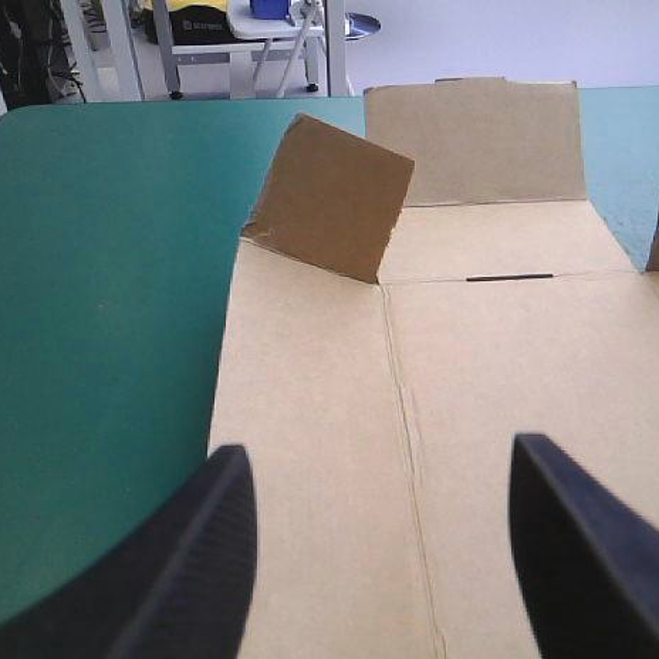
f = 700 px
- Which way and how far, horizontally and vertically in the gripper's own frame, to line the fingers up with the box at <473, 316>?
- right 6.3 centimetres, down 9.1 centimetres
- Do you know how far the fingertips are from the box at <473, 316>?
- 32.9 centimetres
